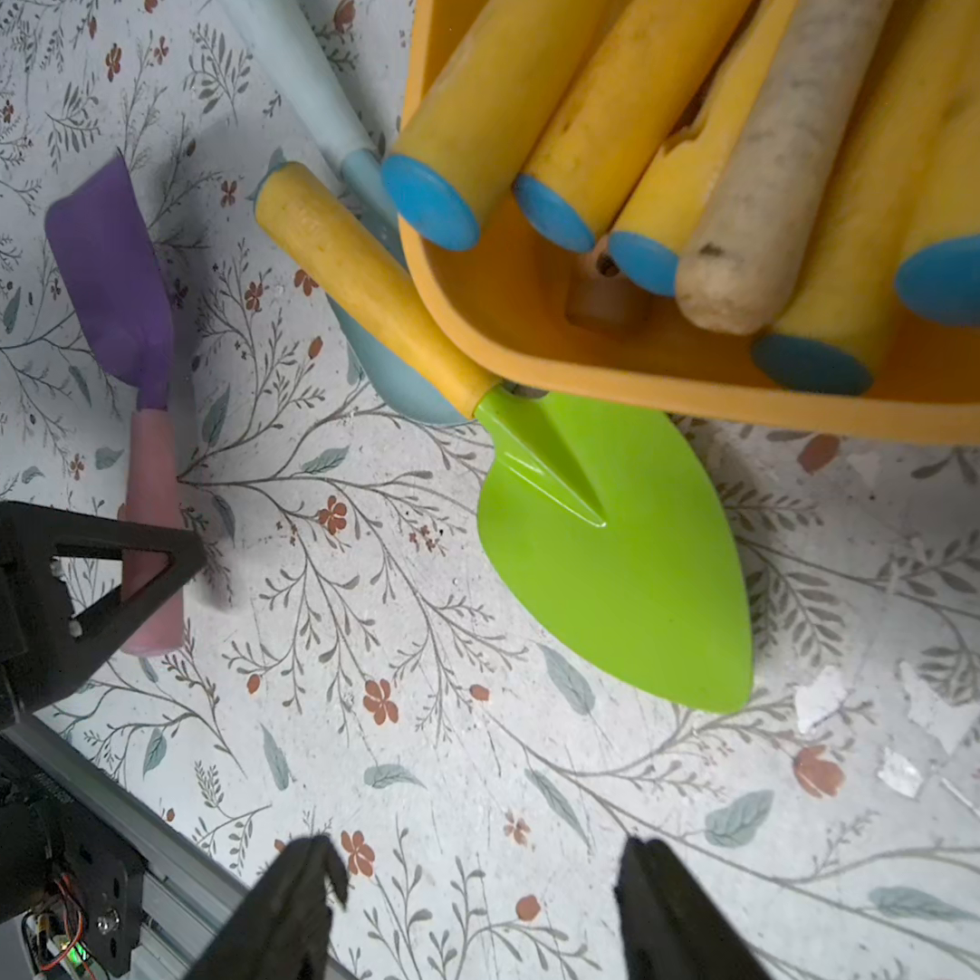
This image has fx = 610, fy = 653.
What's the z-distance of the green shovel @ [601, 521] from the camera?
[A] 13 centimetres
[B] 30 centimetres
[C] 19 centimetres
[C]
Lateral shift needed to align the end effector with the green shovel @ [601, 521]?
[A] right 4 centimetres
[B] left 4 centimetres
[A]
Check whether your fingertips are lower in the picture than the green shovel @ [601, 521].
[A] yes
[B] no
[A]
